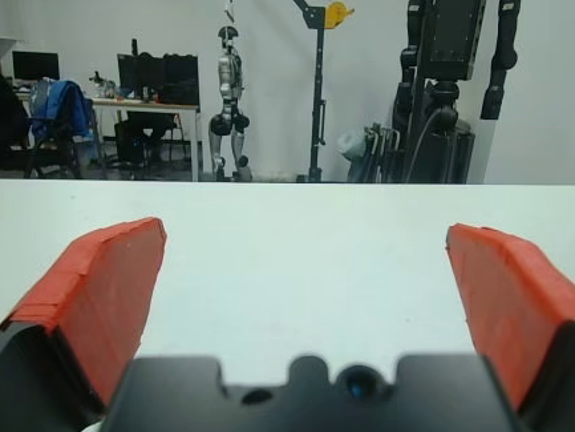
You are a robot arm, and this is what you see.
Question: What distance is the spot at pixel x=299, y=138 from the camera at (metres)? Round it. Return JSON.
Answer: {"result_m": 2.80}

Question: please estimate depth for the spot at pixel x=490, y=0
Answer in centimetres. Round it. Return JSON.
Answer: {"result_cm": 176}

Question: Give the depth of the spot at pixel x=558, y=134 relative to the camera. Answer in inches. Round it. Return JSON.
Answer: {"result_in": 97}

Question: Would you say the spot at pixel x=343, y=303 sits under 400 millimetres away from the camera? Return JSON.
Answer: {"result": true}

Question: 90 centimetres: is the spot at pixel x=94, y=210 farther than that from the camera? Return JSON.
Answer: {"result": false}

